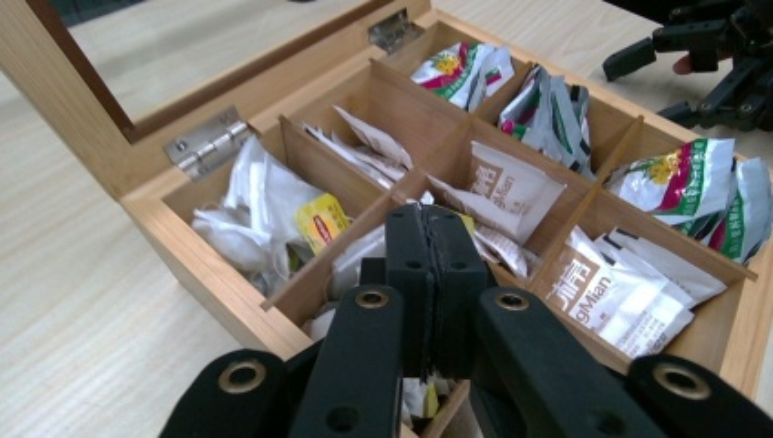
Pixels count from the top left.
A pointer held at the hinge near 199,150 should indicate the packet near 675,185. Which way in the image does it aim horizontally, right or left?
Right
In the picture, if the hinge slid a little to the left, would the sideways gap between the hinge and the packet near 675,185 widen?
Yes
